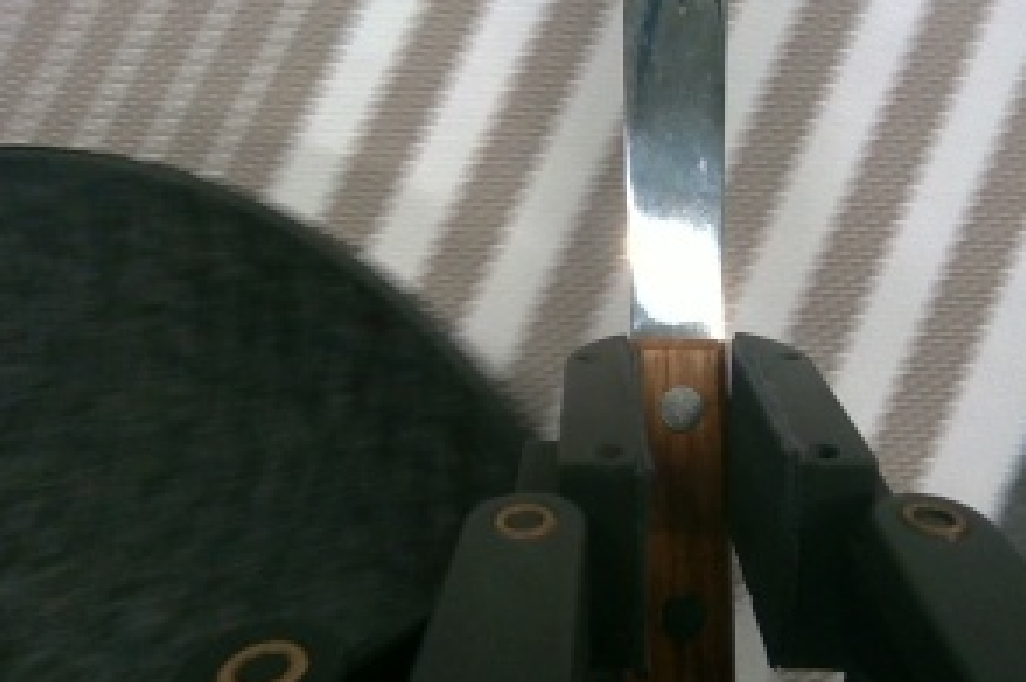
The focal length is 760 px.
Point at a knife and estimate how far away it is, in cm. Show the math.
Location: (677, 180)
Edge pixels: (640, 356), (724, 356)
Size in pixels = 724 - 640 = 84 px
Actual size: about 1.0 cm
Depth = focal length * actual size / size in pixels = 760 * 1.0 / 84 = 9.0 cm
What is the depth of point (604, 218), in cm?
14.5
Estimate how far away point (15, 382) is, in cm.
13.1
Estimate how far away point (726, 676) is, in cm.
9.2
